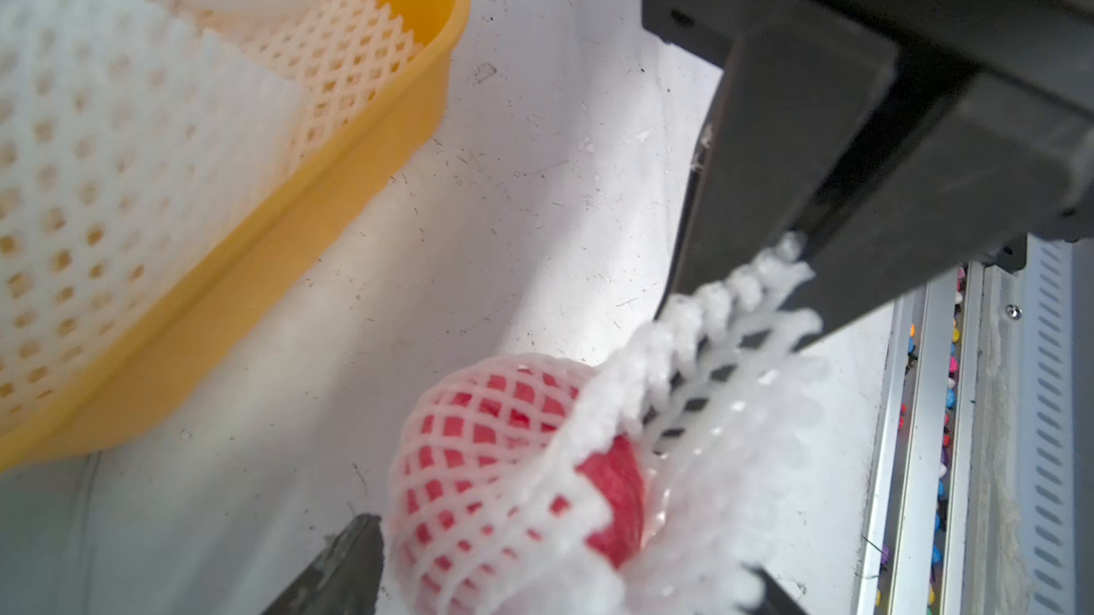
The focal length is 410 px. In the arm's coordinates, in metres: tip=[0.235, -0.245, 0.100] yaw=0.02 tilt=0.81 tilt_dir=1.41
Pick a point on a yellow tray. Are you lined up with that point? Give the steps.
Yellow tray: pixel (142, 379)
Spot straight below the gripper: (504, 500)
Offset right in the picture ≈ -0.113 m
Offset up in the picture ≈ 0.038 m
Picture right, in the arm's axes = (cos(yaw), sin(yaw)) = (cos(0.02), sin(0.02)) = (1.000, 0.020)
Picture up, in the arm's axes = (-sin(yaw), cos(yaw)) = (-0.020, 1.000)
Move = offset right × picture right + offset up × picture up = -0.113 × (1.000, 0.020) + 0.038 × (-0.020, 1.000) = (-0.114, 0.036) m
Target = tip + move = (0.235, -0.245) + (-0.114, 0.036) = (0.121, -0.209) m
Distance to move = √((-0.114)² + 0.036²) = 0.120 m
Lined up (within 0.02 m)? 0.120 ≥ 0.02, so no
